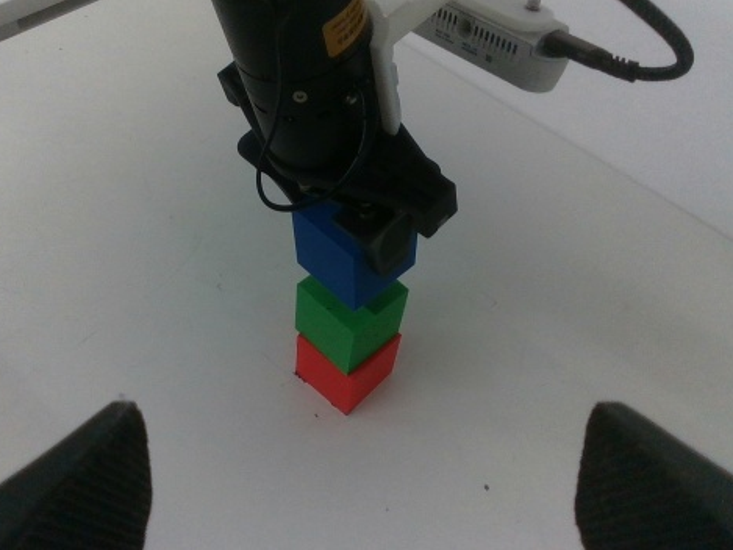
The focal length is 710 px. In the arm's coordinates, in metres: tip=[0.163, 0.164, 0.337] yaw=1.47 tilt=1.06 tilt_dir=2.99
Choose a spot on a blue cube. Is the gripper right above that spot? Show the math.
Blue cube: at (350, 255)
Spot straight below the gripper: below the picture
Offset right in the picture ≈ 0.020 m
Offset up in the picture ≈ 0.192 m
Picture right, in the arm's axes = (cos(yaw), sin(yaw)) = (cos(1.47), sin(1.47)) = (0.101, 0.995)
Picture up, in the arm's axes = (-sin(yaw), cos(yaw)) = (-0.995, 0.101)
Move = offset right · picture right + offset up · picture up = 0.020 · (0.101, 0.995) + 0.192 · (-0.995, 0.101) = (-0.189, 0.039) m
Goal = tip + move = (0.163, 0.164) + (-0.189, 0.039) = (-0.026, 0.203) m
Distance to move = √((-0.189)² + 0.039²) = 0.193 m
Lined up (within 0.02 m)? 0.193 ≥ 0.02, so no
